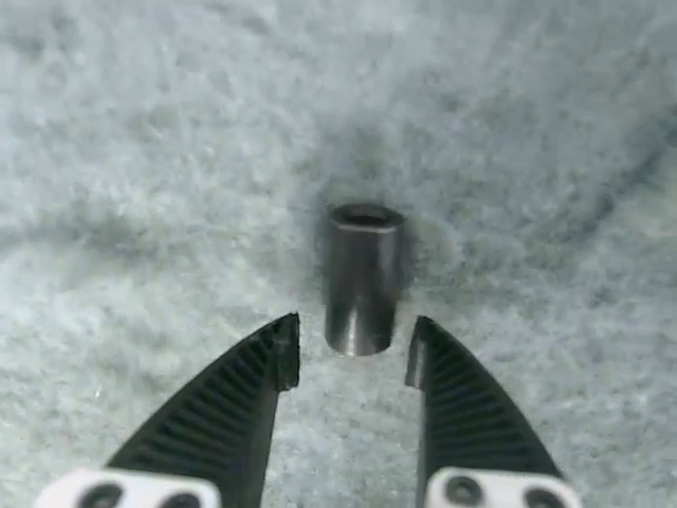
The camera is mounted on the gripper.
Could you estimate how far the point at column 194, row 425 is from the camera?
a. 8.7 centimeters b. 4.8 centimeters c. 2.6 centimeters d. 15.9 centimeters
a. 8.7 centimeters
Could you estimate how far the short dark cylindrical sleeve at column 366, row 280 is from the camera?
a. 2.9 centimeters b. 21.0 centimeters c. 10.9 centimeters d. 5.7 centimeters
c. 10.9 centimeters
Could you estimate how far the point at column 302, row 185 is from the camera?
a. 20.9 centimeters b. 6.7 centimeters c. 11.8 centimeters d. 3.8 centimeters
c. 11.8 centimeters
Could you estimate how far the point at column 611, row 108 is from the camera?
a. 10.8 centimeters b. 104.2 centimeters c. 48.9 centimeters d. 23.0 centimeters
a. 10.8 centimeters
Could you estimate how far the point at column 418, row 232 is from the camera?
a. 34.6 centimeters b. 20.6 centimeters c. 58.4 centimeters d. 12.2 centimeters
d. 12.2 centimeters
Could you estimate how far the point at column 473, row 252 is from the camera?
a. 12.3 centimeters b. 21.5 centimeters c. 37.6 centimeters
a. 12.3 centimeters
